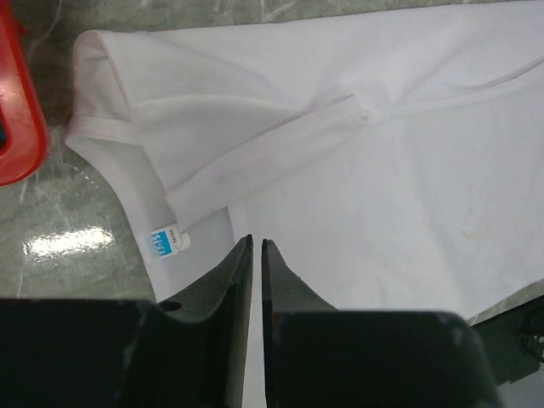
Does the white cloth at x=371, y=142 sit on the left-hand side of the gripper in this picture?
no

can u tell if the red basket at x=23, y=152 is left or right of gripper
left

